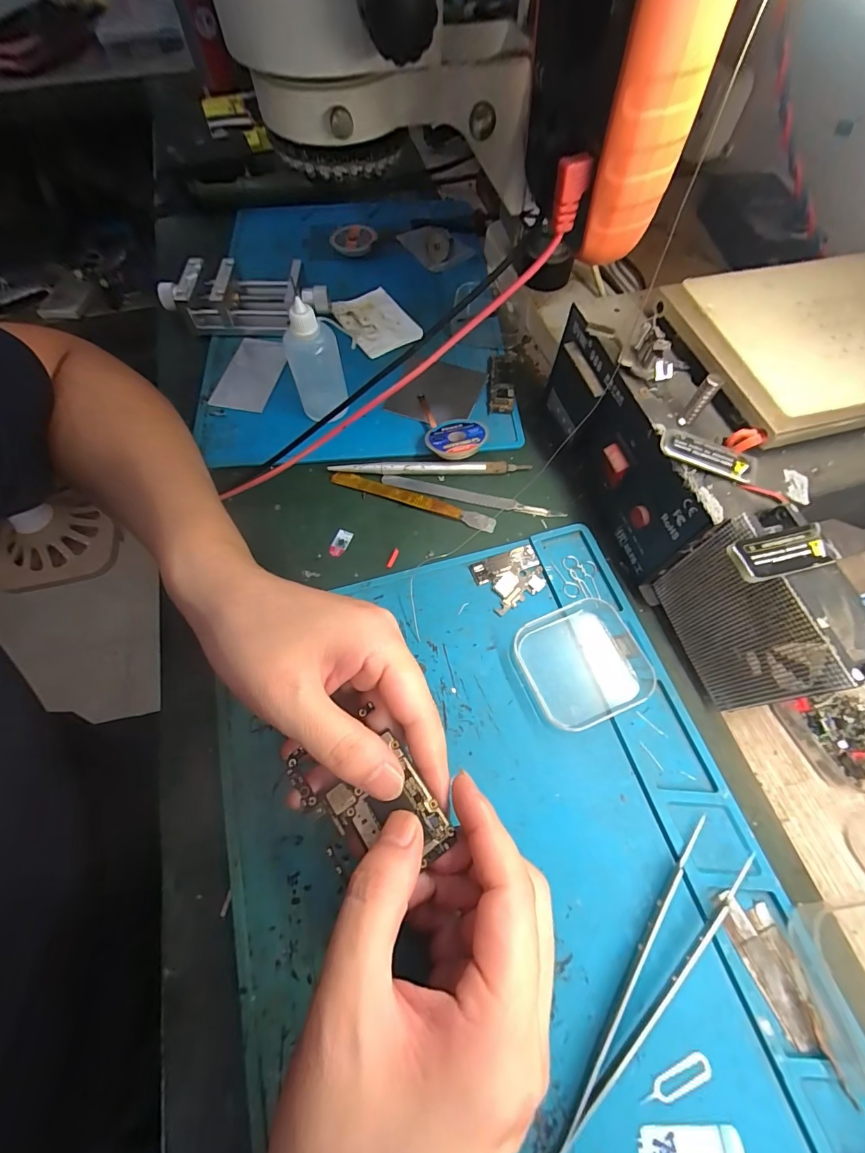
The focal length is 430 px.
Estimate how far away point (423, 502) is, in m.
0.299
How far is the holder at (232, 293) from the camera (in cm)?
37.4
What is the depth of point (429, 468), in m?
0.305
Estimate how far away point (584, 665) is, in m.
0.234
